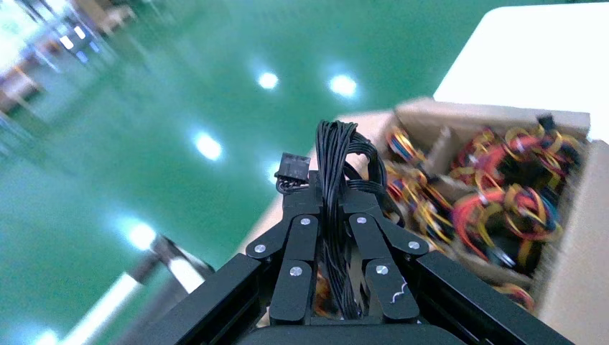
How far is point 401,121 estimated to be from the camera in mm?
521

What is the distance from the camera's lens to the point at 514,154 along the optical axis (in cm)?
36.5

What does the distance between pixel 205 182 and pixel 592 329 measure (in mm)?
2003

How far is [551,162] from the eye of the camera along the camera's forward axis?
0.352 m

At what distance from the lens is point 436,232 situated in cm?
36.8

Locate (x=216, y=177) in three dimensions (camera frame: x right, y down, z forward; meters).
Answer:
(-0.587, 0.007, 2.059)

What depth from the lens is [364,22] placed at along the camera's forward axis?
250.4cm

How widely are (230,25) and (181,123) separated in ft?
4.652

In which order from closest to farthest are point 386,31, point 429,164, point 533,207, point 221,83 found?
point 533,207
point 429,164
point 386,31
point 221,83

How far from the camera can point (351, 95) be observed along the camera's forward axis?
205.1cm

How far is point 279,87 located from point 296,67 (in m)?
0.235

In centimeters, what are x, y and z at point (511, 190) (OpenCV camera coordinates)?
(22.1, 1.6, 33.3)

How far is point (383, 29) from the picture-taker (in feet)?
7.732

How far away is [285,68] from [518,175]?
7.560 feet

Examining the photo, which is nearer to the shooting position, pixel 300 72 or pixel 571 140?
pixel 571 140

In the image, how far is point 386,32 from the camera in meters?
2.323

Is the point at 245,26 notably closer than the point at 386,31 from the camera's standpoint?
No

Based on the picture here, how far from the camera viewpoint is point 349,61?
2.271 meters

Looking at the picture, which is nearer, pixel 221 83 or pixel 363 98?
pixel 363 98

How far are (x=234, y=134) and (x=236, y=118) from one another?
15.8cm

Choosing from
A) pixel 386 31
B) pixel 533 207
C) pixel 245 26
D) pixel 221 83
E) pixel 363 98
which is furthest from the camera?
pixel 245 26

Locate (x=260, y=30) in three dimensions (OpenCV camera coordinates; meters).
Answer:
(-0.440, -1.412, 3.021)

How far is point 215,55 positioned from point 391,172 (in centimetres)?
300.1
